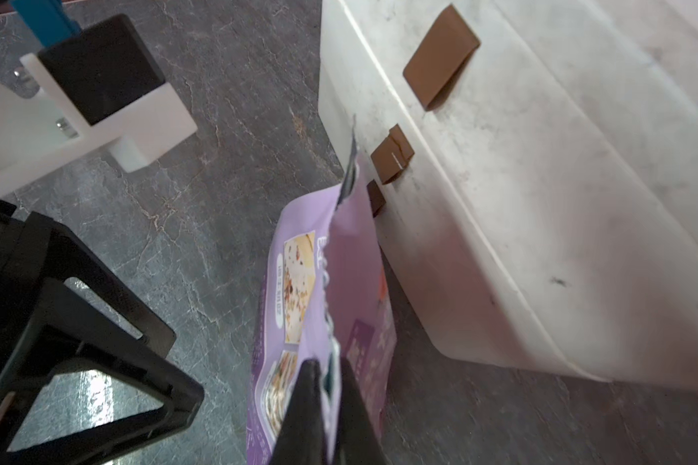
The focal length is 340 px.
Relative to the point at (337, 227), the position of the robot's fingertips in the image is lower.
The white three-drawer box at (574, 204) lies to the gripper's right.
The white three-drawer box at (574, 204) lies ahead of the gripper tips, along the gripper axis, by 0.033 m.
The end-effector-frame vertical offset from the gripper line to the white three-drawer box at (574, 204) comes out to 0.035 m up.
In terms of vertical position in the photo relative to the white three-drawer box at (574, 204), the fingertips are further down.
